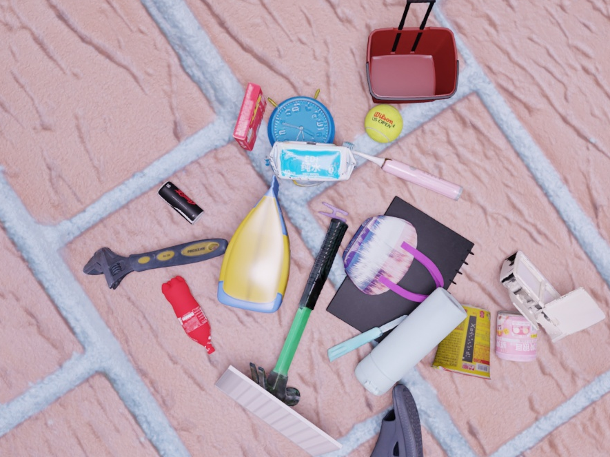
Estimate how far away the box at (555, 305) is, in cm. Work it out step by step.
Edge pixels: (506, 258), (587, 328)
Actual size ≈ 17.2 cm
Size in pixels = √((587 - 506)² + (328 - 258)²) = 107 px
Focal length ≈ 630 px
Distance = focal length × actual size / size in pixels = 630 × 17.2 / 107 = 101.3 cm
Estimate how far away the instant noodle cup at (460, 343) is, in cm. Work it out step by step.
Edge pixels: (463, 305), (463, 374)
Actual size ≈ 11.5 cm
Size in pixels = 374 - 305 = 69 px
Distance = focal length × actual size / size in pixels = 630 × 11.5 / 69 = 105.0 cm
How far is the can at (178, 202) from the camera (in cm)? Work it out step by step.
Edge pixels: (161, 186), (198, 218)
Actual size ≈ 8.3 cm
Size in pixels = √((198 - 161)² + (218 - 186)²) = 49 px
Distance = focal length × actual size / size in pixels = 630 × 8.3 / 49 = 106.7 cm
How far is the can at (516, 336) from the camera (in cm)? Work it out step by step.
Edge pixels: (516, 313), (516, 361)
Actual size ≈ 8.2 cm
Size in pixels = 361 - 313 = 48 px
Distance = focal length × actual size / size in pixels = 630 × 8.2 / 48 = 107.6 cm
